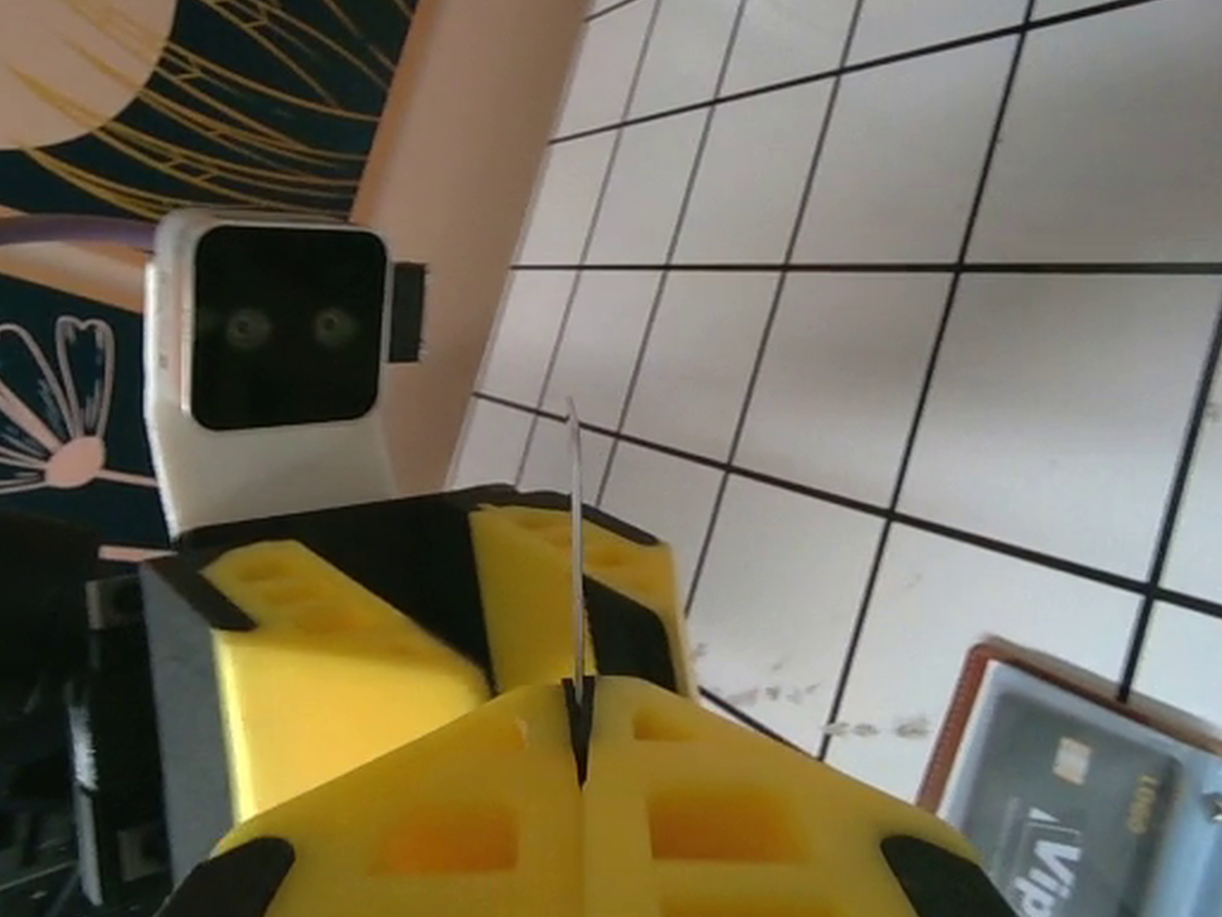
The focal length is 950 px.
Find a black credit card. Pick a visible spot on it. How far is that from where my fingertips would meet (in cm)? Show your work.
Where the fingertips would meet: pixel (583, 738), depth ≈ 9.3 cm
Black credit card: pixel (1070, 803), depth ≈ 26.9 cm
Forward = object depth − fingertip depth = 26.9 − 9.3 = 17.6 cm
Right of the fingertips ≈ 14.4 cm
Down from the fingertips ≈ 8.5 cm
Straight-line distance = √(forward² + right² + down²) = √(17.6² + 14.4² + 8.5²) = 24.3 cm
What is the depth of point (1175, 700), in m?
0.26
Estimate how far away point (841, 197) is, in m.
0.43
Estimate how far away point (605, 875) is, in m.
0.06
